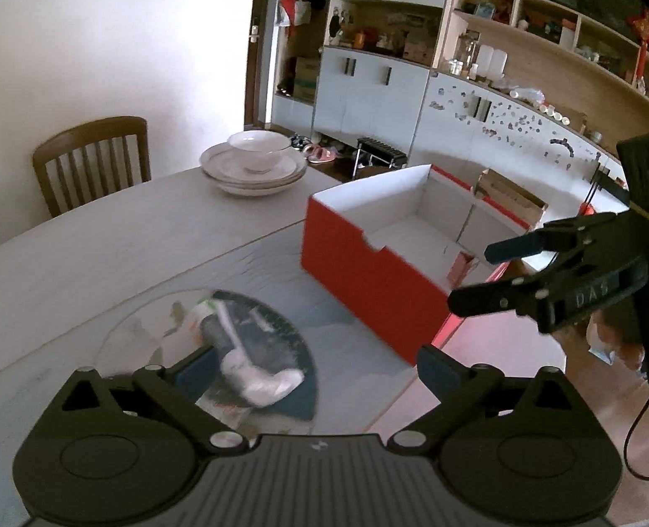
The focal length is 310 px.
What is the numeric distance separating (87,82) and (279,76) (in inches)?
93.92

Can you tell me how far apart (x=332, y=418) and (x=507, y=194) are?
1.719m

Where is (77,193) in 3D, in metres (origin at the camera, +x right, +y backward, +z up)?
(-0.922, -0.875, 0.271)

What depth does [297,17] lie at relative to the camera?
7.420ft

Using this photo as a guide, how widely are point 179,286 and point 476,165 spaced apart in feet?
6.284

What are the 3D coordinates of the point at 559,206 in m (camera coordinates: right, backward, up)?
(1.386, -1.437, 0.346)

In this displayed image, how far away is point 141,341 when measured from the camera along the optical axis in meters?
0.296

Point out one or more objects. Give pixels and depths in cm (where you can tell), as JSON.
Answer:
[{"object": "white pouch", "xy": [255, 379], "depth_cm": 22.2}, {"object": "cardboard carton", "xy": [505, 200]}]

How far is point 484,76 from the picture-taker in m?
1.637

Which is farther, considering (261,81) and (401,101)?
(261,81)

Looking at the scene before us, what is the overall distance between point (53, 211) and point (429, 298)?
1.242 metres

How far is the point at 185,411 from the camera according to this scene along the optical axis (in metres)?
0.067

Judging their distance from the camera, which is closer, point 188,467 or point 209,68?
point 188,467

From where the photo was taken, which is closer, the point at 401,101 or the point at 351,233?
the point at 351,233

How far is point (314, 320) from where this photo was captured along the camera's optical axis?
36.0 centimetres

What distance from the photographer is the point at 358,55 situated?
1992 mm

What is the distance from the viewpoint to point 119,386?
0.074 m

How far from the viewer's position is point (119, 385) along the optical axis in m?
0.075
